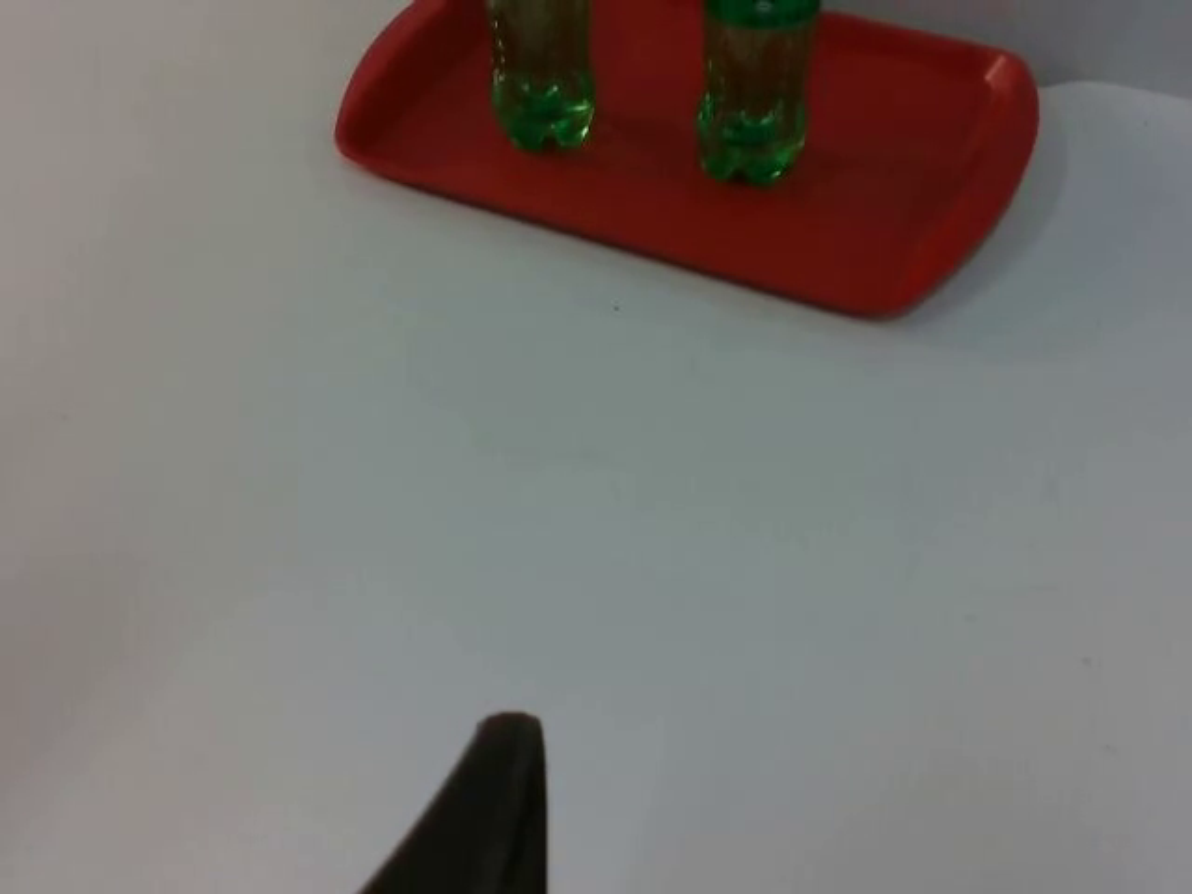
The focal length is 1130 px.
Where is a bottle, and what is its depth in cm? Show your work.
Pixel: (751, 121)
Endpoints: (706, 87), (803, 93)
Span in pixels = √((803 - 706)² + (93 - 87)²) = 97 px
Physical span ≈ 5.1 cm
Distance from the camera = focal length · physical span / span in pixels = 1130 · 5.1 / 97 = 59.4 cm
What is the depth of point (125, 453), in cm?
52.6
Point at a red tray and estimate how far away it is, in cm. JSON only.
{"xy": [924, 120], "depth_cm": 67.0}
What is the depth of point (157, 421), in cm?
53.8
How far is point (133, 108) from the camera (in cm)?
70.8
